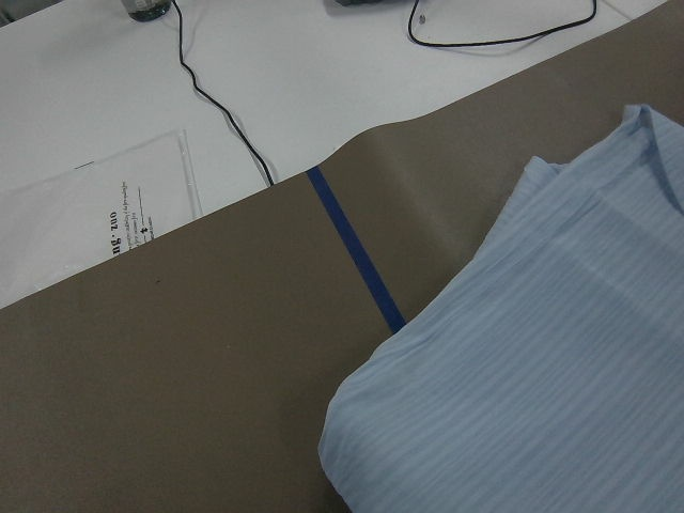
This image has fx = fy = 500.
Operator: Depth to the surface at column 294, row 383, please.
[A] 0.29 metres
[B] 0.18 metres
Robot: [A] 0.29 metres
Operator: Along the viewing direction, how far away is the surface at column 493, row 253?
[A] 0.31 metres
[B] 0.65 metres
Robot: [A] 0.31 metres
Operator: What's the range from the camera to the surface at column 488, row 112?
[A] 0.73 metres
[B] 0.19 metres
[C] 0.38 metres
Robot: [C] 0.38 metres
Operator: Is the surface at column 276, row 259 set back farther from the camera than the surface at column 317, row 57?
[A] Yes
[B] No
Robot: [B] No
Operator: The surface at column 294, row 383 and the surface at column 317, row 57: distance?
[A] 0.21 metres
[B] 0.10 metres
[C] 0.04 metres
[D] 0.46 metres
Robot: [D] 0.46 metres
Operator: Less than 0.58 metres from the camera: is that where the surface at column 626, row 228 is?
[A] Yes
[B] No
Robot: [A] Yes
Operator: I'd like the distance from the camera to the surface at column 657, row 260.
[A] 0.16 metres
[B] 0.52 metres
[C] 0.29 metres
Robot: [C] 0.29 metres
